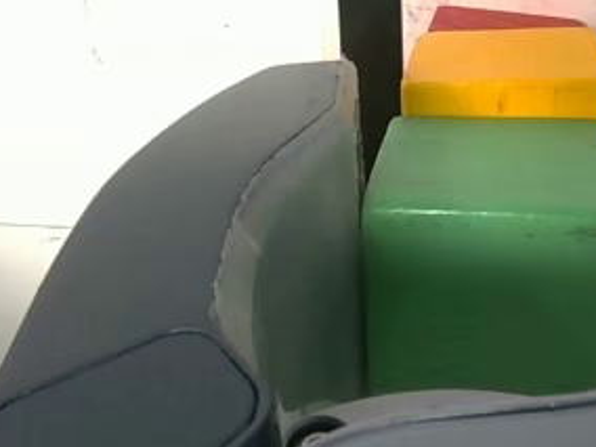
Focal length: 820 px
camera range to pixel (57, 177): 0.277 m.
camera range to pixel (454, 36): 0.176 m.
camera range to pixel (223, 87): 0.249 m.
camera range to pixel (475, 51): 0.167 m.
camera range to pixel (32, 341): 0.080 m.
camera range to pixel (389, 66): 0.234 m.
